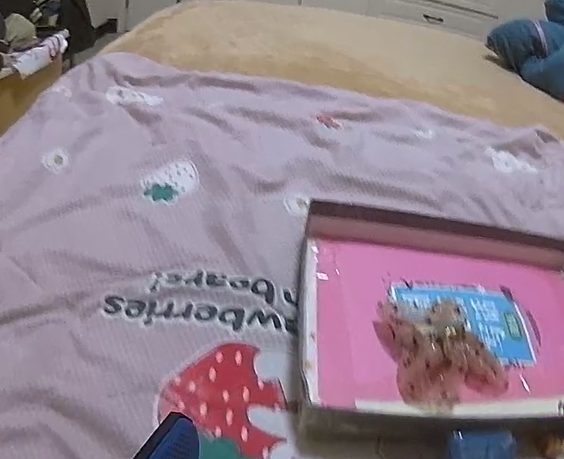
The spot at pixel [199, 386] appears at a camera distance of 11.6 in.
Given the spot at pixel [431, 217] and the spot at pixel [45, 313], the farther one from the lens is the spot at pixel [431, 217].
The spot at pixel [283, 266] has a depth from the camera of 15.6 in.
